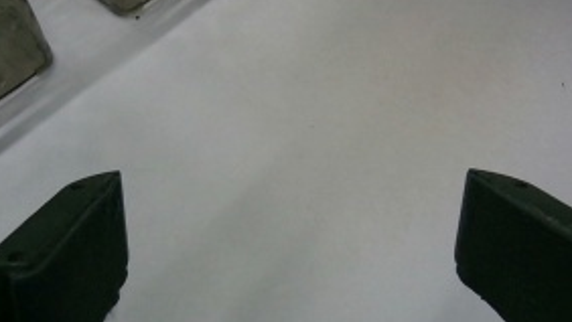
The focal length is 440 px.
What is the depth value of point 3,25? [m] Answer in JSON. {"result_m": 0.182}
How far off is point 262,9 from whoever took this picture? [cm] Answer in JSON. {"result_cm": 25.8}
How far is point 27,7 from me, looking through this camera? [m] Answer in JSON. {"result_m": 0.189}
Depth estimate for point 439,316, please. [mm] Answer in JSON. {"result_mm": 189}
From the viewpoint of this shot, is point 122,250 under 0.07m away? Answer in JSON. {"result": false}
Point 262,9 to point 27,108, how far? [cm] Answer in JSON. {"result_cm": 13.9}
